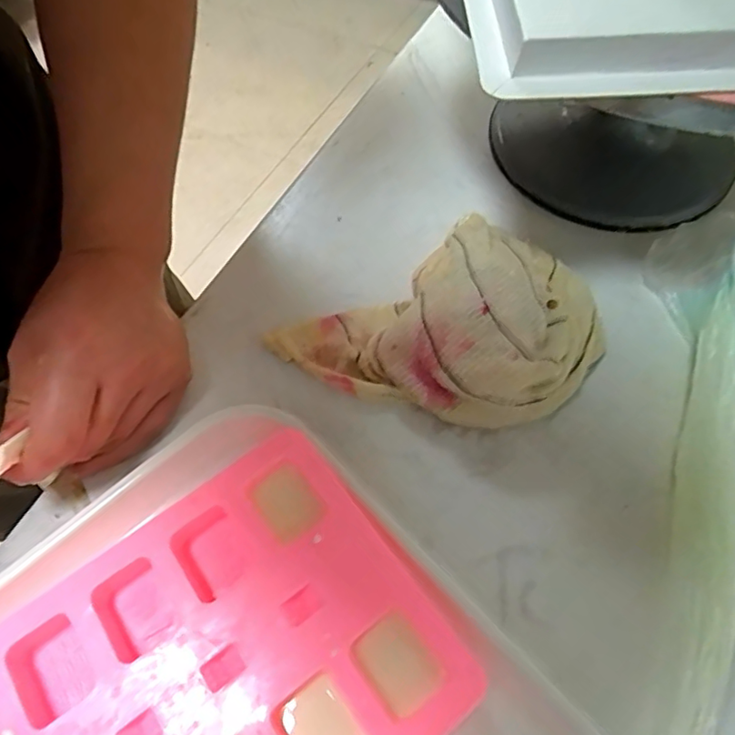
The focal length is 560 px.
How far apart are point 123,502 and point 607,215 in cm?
35.3

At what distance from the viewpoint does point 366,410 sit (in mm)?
317

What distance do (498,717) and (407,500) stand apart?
100 millimetres

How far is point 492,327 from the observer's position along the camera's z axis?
0.938ft

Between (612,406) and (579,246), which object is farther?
(579,246)

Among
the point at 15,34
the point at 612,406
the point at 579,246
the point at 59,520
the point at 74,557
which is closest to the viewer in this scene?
the point at 74,557

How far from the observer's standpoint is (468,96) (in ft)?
1.487

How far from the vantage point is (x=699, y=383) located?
0.309 m

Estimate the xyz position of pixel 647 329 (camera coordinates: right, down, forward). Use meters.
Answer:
(0.172, -0.023, 0.343)

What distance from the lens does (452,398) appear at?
0.293 metres

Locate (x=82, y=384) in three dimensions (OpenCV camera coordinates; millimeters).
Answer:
(-132, 8, 257)

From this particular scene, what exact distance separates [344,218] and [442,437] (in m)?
0.169

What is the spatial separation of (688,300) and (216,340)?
0.949 feet

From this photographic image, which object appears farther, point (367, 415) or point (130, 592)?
point (367, 415)

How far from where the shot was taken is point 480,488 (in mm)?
298

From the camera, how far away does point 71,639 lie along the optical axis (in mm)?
257

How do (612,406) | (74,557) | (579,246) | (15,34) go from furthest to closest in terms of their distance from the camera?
(15,34)
(579,246)
(612,406)
(74,557)

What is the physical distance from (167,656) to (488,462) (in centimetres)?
18.0

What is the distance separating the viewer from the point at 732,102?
24.0cm

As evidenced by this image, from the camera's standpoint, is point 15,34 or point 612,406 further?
point 15,34

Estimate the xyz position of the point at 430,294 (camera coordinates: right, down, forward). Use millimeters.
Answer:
(35, -40, 306)

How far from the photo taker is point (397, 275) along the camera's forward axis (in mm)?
357

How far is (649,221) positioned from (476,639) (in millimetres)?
291
